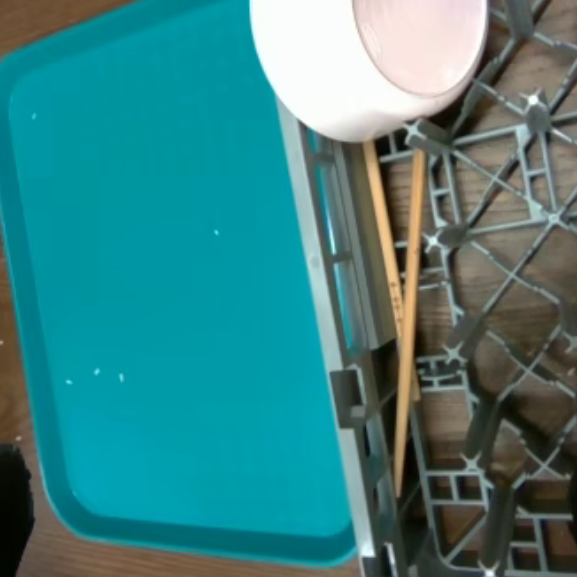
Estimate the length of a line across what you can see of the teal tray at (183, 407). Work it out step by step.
True size ≈ 41.4 cm
Edge pixels: (113, 13), (206, 552)
Apparent size = √((206 − 113)² + (552 − 13)²) = 547 px
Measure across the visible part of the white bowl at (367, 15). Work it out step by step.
True size ≈ 10.3 cm
Edge pixels: (257, 46), (482, 46)
Apparent size = 482 − 257 = 225 px
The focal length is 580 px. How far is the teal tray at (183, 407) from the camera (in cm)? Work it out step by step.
Depth = focal length × true size / apparent size = 580 × 41.4 / 547 = 43.9 cm
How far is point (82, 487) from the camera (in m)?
0.498
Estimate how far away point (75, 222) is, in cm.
47.2
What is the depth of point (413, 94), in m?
0.250
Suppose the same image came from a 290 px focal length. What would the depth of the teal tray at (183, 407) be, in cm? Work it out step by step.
Depth = focal length × true size / apparent size = 290 × 41.4 / 547 = 21.9 cm
